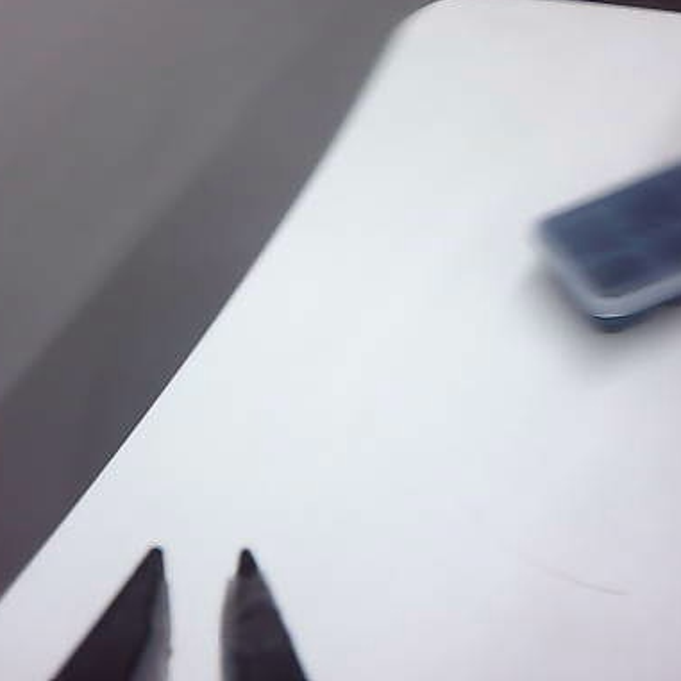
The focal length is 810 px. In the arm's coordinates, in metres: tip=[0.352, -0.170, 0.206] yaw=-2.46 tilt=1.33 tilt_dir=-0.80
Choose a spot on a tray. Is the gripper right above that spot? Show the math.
Tray: at (676, 231)
Spot straight below the gripper: below the image
Offset right in the image ≈ 0.129 m
Offset up in the image ≈ 0.243 m
Image right, in the arm's axes = (cos(yaw), sin(yaw)) = (cos(-2.46), sin(-2.46)) = (-0.777, -0.630)
Image up, in the arm's axes = (-sin(yaw), cos(yaw)) = (0.630, -0.777)
Move = offset right · image right + offset up · image up = 0.129 · (-0.777, -0.630) + 0.243 · (0.630, -0.777) = (0.053, -0.270) m
Target = tip + move = (0.352, -0.170) + (0.053, -0.270) = (0.405, -0.440) m
Distance to move = √(0.053² + (-0.270)²) = 0.275 m
Lined up (within 0.02 m)? 0.275 ≥ 0.02, so no
